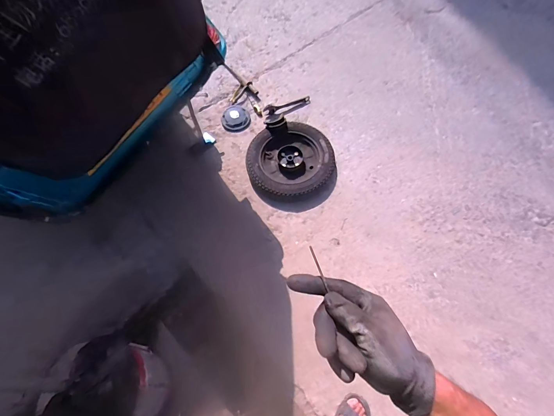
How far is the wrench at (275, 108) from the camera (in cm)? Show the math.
Edge pixels: (262, 111), (310, 100)
Actual size parallel to the image plane ~ 29.0 cm
Size in pixels = sqrt((310 - 262)**2 + (111 - 100)**2) = 49 px
Focal length ~ 310 px
Distance = focal length * actual size / size in pixels = 310 * 29.0 / 49 = 183.5 cm
